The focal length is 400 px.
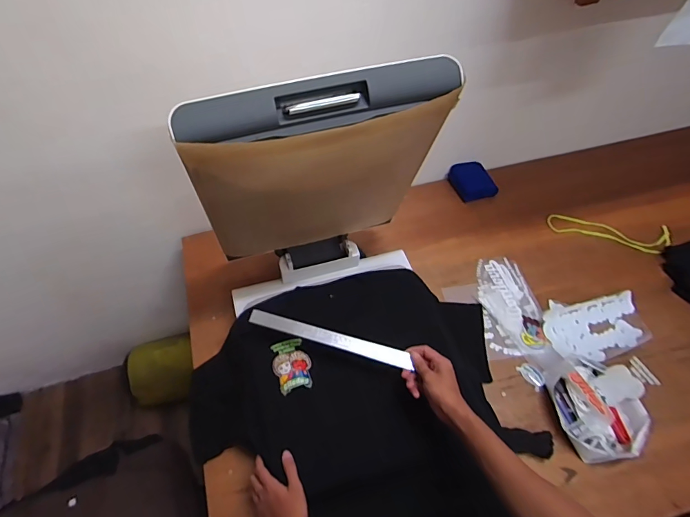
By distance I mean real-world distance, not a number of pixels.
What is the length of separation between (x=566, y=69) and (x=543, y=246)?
1.763 feet

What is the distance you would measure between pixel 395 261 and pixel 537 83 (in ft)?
2.635

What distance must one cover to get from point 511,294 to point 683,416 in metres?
0.408

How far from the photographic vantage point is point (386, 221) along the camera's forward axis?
1.003 metres

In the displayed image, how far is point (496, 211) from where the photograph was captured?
1211mm

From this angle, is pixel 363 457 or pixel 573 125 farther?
pixel 573 125

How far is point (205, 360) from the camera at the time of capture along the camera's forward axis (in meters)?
0.875

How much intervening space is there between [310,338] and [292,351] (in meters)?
0.061

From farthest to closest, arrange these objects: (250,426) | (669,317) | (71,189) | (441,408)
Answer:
(71,189) > (669,317) > (250,426) > (441,408)

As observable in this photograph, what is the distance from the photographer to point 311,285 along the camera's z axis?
2.875ft

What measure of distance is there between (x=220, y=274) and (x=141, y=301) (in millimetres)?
722

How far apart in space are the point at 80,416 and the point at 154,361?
1.386 ft

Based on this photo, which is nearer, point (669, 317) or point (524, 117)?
point (669, 317)

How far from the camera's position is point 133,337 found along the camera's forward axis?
61.98 inches

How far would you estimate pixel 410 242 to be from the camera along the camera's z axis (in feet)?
3.707

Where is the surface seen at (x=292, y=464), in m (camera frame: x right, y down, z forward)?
(-0.093, 0.354, 0.689)

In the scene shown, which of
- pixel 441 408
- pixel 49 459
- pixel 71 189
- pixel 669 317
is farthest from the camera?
pixel 49 459

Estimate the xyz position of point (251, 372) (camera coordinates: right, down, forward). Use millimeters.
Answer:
(-184, 222, 773)

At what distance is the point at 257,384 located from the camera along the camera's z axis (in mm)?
766

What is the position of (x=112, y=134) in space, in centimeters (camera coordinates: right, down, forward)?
(-76.4, -40.6, 126.5)

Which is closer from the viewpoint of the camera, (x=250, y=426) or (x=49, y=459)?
(x=250, y=426)

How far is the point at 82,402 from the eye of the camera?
156.6 cm

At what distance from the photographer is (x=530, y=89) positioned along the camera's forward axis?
1.345 meters
